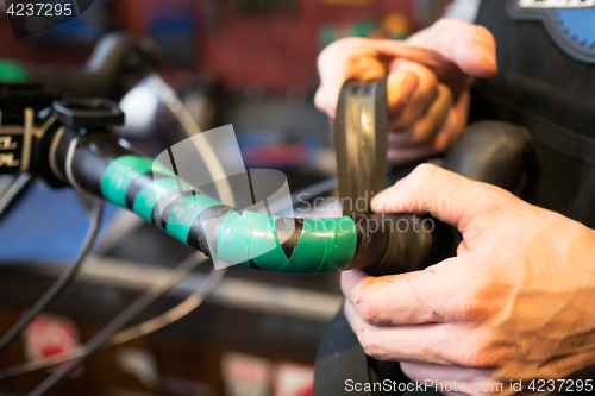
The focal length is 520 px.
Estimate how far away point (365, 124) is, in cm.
36.7
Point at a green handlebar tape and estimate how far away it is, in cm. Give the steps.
Position in the image: (232, 227)
Edge pixels: (101, 180), (346, 263)
Span in the image = sqrt((346 - 101)^2 + (263 - 180)^2) = 259 px
Physical span ≈ 14.5 cm
Depth = focal length * physical span / span in the image = 520 * 14.5 / 259 = 29.1 cm
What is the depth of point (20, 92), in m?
0.398
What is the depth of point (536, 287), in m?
0.313
